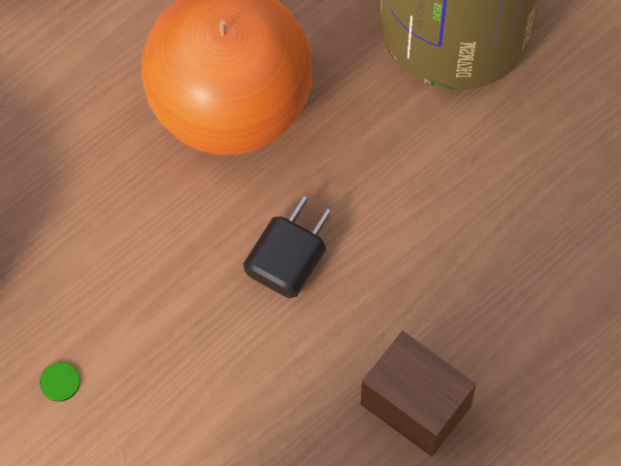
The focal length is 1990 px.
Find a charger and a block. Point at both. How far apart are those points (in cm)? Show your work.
Charger: at (286, 253), depth ~ 91.5 cm
Block: at (417, 393), depth ~ 87.0 cm
Gap across the image ~ 8.4 cm
Depth gap = 91.5 - 87.0 = 4.5 cm
Total distance = sqrt(gap across the image**2 + depth gap**2) = sqrt(8.4**2 + 4.5**2) = 9.5 cm
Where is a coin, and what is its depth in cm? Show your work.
Position in the image: (59, 382)
Edges: (42, 390), (77, 372)
Span in pixels = sqrt((77 - 42)**2 + (390 - 372)**2) = 39 px
Physical span ~ 1.8 cm
Distance from the camera = focal length * physical span / span in pixels = 1990 * 1.8 / 39 = 91.8 cm
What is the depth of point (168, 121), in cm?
91.2
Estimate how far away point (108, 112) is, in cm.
96.0
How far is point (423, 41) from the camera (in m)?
0.919
